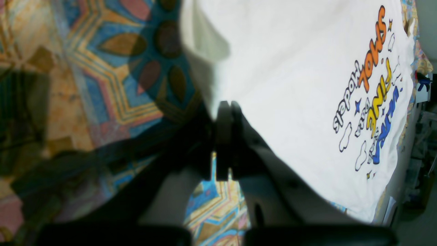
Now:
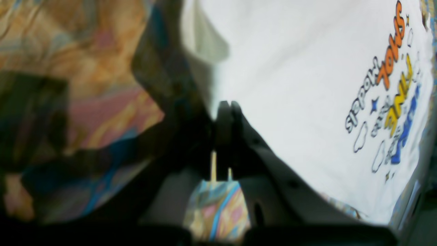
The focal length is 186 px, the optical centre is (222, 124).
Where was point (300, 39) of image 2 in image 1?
[263, 94]
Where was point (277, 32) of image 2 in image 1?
[236, 93]
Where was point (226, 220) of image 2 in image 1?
out of view
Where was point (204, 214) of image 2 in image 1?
out of view
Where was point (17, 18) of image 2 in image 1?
out of view
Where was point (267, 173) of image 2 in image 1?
on the gripper
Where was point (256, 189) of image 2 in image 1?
on the gripper
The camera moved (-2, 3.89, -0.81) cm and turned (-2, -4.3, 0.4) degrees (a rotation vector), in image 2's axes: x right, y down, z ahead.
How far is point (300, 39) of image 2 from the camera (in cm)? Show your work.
Match in image 1: (263, 94)
Lens distortion: small
Corrected for the turn = (263, 94) rotated by (2, 4.3, -0.4) degrees = (278, 86)
Disparity in y = 86 − 39 = 47 px
Pixels from centre = 86 − 124 = -38 px
Depth = (focal length × move down − pixels from centre × move ahead) ÷ disparity = (186 × 3.89 − (-38) × (-0.81)) ÷ 47 = (723.54 − 30.78) ÷ 47 = 692.76 ÷ 47 = 14.7 cm
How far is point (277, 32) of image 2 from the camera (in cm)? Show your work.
Match in image 1: (236, 93)
Lens distortion: small
Corrected for the turn = (236, 93) rotated by (2, 4.3, -0.4) degrees = (250, 86)
Disparity in y = 86 − 32 = 54 px
Pixels from centre = 86 − 124 = -38 px
Depth = (focal length × move down − pixels from centre × move ahead) ÷ disparity = (186 × 3.89 − (-38) × (-0.81)) ÷ 54 = (723.54 − 30.78) ÷ 54 = 692.76 ÷ 54 = 12.8 cm
